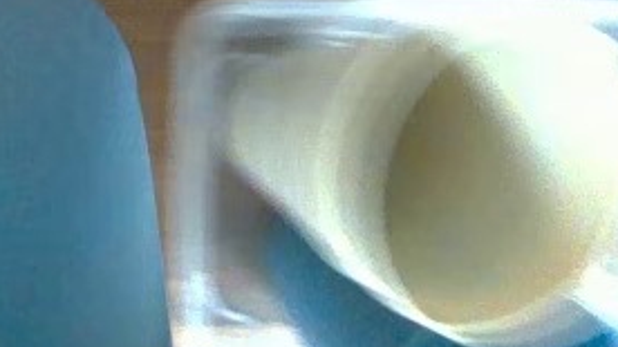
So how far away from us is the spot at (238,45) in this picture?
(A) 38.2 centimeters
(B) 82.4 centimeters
(A) 38.2 centimeters
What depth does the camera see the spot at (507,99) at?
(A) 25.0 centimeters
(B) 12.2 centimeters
(A) 25.0 centimeters
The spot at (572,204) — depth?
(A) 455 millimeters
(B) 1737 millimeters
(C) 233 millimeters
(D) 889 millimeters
(C) 233 millimeters
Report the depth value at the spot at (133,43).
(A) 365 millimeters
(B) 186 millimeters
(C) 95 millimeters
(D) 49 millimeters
(A) 365 millimeters
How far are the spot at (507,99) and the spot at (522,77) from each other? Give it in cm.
1.2 centimeters
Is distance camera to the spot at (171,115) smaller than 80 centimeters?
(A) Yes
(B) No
(A) Yes
